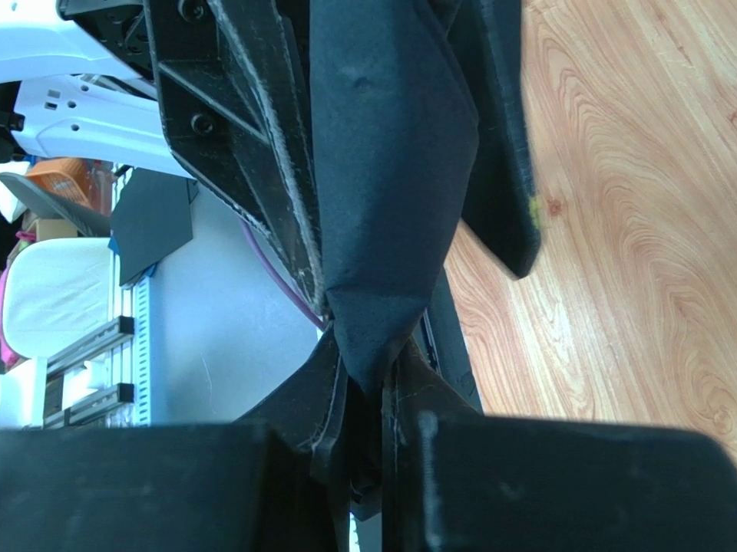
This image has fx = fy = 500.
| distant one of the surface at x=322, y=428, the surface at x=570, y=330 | the surface at x=570, y=330 |
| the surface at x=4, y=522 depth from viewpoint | 3.0 centimetres |
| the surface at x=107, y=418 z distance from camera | 78.4 centimetres |
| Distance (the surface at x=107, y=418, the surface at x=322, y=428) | 84.5 centimetres |
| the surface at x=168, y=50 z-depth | 12.9 centimetres |
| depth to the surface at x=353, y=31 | 7.4 centimetres |
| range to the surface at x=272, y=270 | 62.5 centimetres |
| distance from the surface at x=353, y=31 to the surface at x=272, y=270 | 56.5 centimetres |
